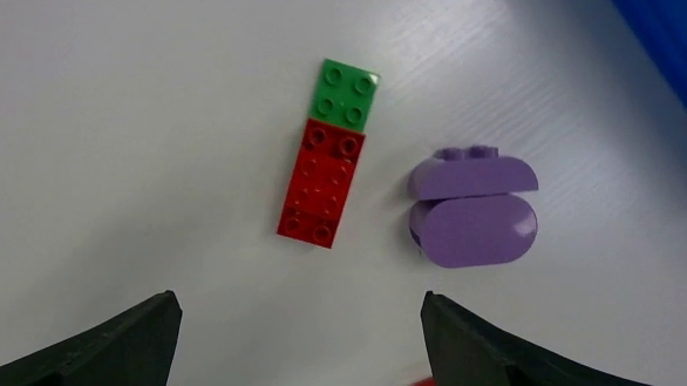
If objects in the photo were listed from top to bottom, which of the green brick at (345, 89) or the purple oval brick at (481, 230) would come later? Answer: the purple oval brick
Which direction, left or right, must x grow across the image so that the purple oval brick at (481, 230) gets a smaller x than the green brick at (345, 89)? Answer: left
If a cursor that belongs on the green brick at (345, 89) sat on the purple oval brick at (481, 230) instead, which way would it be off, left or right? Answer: right
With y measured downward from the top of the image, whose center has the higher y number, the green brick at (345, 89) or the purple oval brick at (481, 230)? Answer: the purple oval brick
